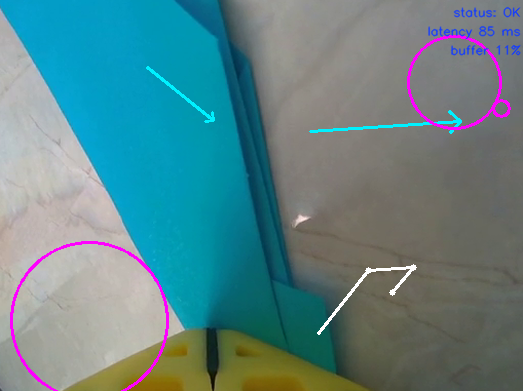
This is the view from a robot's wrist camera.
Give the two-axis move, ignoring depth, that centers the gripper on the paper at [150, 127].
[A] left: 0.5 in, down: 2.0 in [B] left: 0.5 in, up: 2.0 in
B
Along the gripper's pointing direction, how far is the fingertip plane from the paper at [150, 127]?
0.4 in
